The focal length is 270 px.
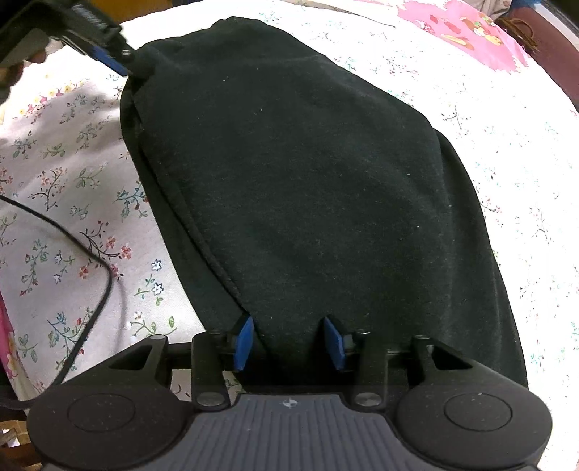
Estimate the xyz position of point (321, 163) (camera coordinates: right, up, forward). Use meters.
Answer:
(0.017, 0.056, 0.163)

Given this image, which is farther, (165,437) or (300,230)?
(300,230)

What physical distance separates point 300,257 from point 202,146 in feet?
0.314

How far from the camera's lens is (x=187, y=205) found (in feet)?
0.487

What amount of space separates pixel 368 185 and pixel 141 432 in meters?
0.167

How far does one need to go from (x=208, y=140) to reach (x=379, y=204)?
0.386ft

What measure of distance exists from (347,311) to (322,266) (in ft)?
0.093

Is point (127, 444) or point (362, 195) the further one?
point (362, 195)

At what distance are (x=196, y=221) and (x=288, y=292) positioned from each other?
66 millimetres

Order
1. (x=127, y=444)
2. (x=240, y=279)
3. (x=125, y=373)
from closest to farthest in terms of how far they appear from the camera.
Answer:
(x=127, y=444) < (x=125, y=373) < (x=240, y=279)

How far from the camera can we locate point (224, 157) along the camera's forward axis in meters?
0.156

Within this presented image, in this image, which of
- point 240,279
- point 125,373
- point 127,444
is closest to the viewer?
point 127,444

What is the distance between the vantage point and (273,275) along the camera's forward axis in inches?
5.48

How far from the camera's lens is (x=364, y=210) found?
15.9cm

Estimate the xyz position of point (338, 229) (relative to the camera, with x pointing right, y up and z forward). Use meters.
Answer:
(0.025, 0.013, 0.153)

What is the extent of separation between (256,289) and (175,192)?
8.0cm

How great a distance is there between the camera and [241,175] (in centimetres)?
15.4

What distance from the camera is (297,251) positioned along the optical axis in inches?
5.72

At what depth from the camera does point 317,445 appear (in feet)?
0.136

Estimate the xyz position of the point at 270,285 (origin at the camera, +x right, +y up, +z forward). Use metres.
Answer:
(-0.012, -0.017, 0.137)

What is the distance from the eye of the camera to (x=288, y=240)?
0.146 meters

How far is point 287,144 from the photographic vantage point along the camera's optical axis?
0.164 m

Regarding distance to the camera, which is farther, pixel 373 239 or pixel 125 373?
pixel 373 239
